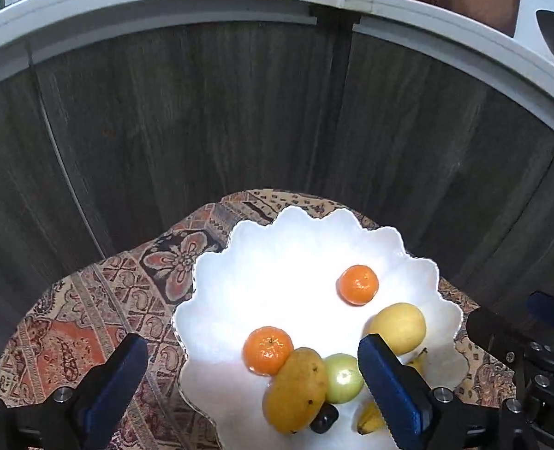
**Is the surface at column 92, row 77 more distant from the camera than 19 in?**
no

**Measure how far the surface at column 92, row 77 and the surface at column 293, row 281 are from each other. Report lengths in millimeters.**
approx. 329 mm

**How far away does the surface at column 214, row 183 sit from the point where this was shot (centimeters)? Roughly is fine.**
approx. 45 cm

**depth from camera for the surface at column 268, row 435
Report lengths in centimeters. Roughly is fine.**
approx. 19 cm

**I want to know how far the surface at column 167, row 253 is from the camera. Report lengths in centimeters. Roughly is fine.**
approx. 34 cm

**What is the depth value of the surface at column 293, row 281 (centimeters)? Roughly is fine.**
approx. 32 cm

